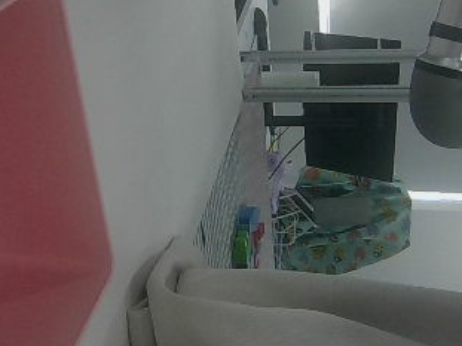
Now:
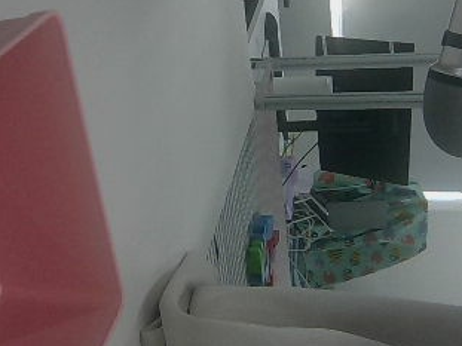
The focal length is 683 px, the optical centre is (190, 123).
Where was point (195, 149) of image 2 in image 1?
[184, 135]
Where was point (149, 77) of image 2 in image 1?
[140, 60]
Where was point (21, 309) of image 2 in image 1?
[12, 275]
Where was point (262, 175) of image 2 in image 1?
[248, 167]
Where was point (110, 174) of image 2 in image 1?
[100, 152]
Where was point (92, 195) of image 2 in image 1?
[86, 160]
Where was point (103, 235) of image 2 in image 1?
[95, 201]
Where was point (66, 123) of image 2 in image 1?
[61, 88]
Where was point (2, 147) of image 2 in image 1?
out of view
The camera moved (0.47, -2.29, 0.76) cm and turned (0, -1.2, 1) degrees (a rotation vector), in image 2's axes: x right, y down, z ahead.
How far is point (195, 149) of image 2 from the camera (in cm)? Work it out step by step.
Match in image 1: (184, 135)
Lens distortion: small
With the camera's turn undone = (184, 135) rotated by (0, 1.2, -1) degrees = (199, 135)
Disparity in y = 135 − 149 = -14 px
Pixels from centre = 135 − 123 = 12 px
Depth = (focal length × move down − pixels from centre × move ahead) / disparity = (683 × (-2.29) − 12 × 0.76) / (-14) = (-1564.07 − 9.12) / (-14) = -1573.19 / (-14) = 112.4 cm
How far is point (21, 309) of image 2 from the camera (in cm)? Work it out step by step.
Match in image 1: (12, 275)
Lens distortion: small
With the camera's turn undone = (12, 275) rotated by (0, 1.2, -1) degrees = (30, 277)
Disparity in y = 277 − 309 = -32 px
Pixels from centre = 277 − 123 = 154 px
Depth = (focal length × move down − pixels from centre × move ahead) / disparity = (683 × (-2.29) − 154 × 0.76) / (-32) = (-1564.07 − 117.04) / (-32) = -1681.11 / (-32) = 52.5 cm
